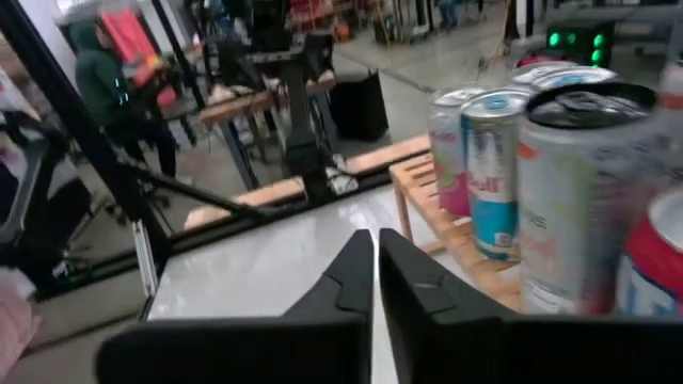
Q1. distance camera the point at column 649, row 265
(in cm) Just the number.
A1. 13.8

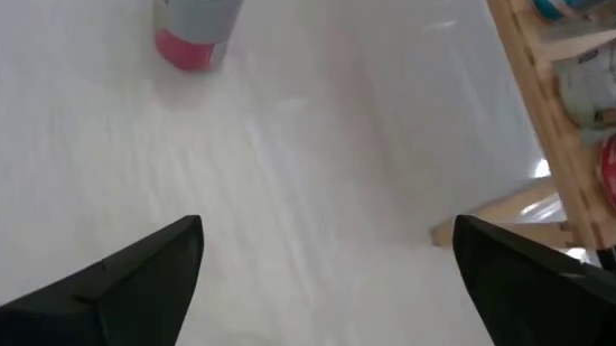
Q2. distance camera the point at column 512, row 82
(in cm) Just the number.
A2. 50.6

